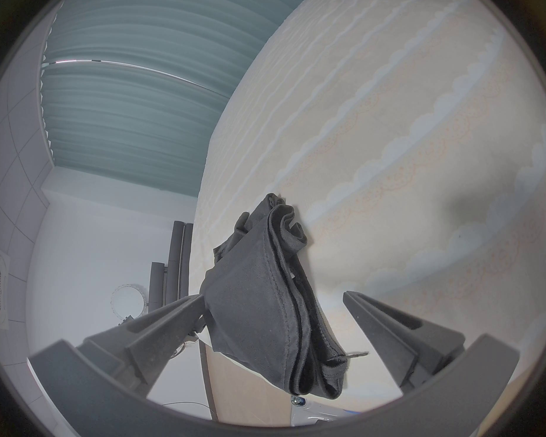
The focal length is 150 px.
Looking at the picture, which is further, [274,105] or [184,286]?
[184,286]

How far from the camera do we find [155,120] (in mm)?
1185

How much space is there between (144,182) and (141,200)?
283mm

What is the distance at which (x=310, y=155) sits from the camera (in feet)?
0.53

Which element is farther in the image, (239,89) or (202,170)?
(202,170)

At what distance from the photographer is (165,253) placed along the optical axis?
1.98 meters

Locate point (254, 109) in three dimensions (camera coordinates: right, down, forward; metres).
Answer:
(-0.050, -0.301, 0.367)

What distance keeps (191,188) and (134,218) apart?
3.231ft

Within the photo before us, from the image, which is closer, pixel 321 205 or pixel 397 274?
pixel 397 274

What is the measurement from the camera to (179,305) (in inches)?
2.77

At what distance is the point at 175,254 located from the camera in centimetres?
180.3

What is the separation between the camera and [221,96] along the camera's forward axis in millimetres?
1195

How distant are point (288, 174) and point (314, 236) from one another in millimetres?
92

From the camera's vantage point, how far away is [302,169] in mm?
168

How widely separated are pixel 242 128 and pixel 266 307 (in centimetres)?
44.4

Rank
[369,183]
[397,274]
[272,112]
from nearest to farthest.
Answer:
1. [397,274]
2. [369,183]
3. [272,112]

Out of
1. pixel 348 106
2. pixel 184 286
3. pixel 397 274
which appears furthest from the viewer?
pixel 184 286

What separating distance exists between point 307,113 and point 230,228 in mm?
248

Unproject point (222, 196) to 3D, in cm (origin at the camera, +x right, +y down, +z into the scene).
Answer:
(-13.8, -6.2, 40.9)

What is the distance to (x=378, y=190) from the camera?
97mm

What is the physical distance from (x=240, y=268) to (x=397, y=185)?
18.5 centimetres

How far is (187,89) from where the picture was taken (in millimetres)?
1039

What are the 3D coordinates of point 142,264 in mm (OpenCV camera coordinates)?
(-1862, 646, 1705)
